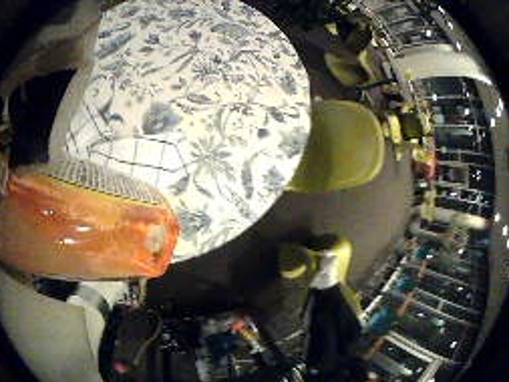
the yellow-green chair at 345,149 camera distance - 24in.
